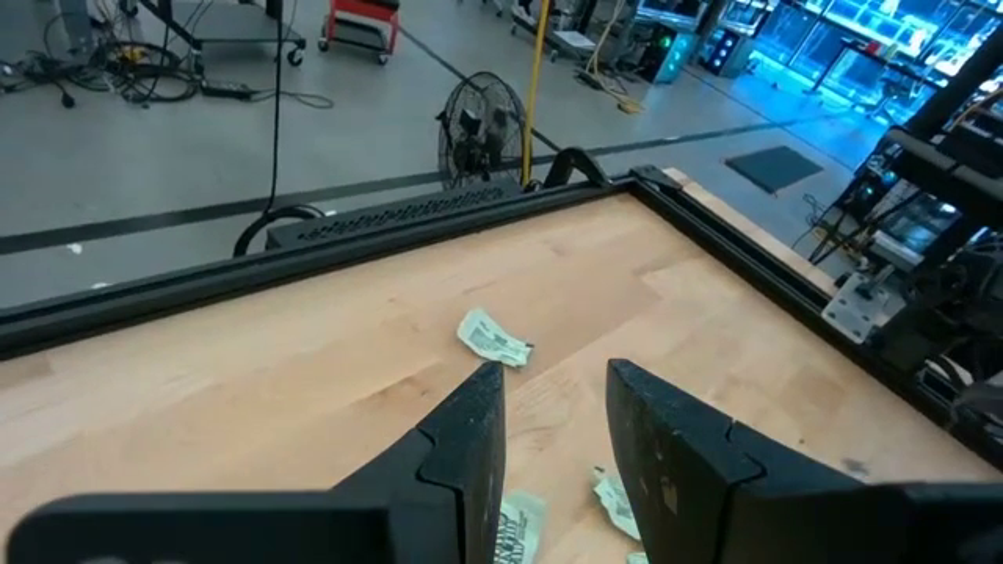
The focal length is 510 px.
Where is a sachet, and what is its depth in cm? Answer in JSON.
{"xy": [489, 339], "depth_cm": 39.7}
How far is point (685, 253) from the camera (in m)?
0.62
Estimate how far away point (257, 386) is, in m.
0.31
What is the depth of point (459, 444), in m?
0.07
